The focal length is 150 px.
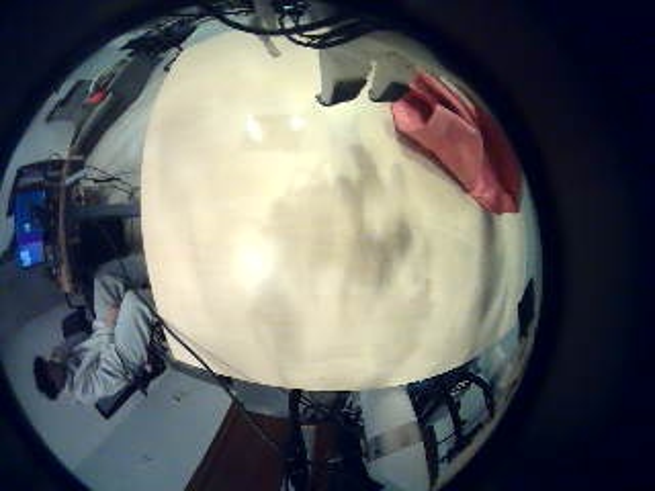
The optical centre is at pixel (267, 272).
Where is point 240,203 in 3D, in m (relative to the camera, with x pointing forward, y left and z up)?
(0.155, 0.029, 0.074)

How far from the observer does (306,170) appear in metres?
0.131

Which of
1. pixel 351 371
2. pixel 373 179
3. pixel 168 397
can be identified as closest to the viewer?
pixel 373 179

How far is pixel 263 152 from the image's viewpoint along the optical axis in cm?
13.5

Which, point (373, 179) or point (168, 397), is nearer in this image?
point (373, 179)

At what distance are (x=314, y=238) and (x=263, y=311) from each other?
0.104m

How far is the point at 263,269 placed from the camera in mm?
168

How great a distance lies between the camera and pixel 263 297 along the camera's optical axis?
0.178 m

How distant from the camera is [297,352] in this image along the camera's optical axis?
18.7cm

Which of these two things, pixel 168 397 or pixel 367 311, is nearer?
pixel 367 311

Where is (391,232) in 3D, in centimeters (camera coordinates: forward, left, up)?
(12.6, -12.6, 4.1)

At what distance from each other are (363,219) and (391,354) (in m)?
0.185

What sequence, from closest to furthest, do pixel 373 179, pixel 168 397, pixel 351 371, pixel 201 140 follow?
pixel 373 179
pixel 201 140
pixel 351 371
pixel 168 397

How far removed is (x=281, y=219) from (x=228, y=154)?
0.326 feet

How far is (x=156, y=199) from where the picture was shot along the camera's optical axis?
18.0 cm

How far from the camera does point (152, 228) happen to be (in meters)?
0.194

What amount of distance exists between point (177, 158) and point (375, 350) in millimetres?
370

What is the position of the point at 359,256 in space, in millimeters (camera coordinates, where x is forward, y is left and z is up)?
(141, -92, 16)

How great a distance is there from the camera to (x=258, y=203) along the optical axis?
0.151 meters

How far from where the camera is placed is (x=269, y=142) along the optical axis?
0.130 m

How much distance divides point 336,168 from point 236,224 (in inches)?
4.68

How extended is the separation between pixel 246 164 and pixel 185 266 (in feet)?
0.494
